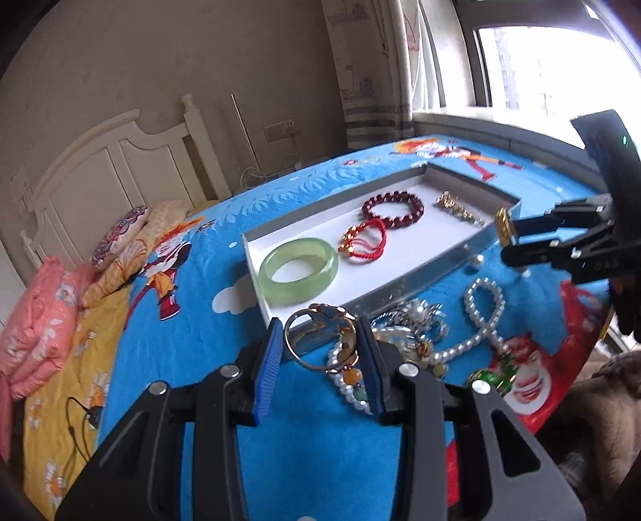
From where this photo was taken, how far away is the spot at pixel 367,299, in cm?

Estimated at 16.7 cm.

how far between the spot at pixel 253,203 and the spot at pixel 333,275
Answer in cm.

They're about 30.3 cm apart.

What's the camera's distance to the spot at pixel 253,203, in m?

Looks like 0.457 m.

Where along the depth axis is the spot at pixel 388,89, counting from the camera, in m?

0.730 m from the camera.

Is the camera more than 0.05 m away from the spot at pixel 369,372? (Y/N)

Y

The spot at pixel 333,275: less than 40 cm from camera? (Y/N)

Y

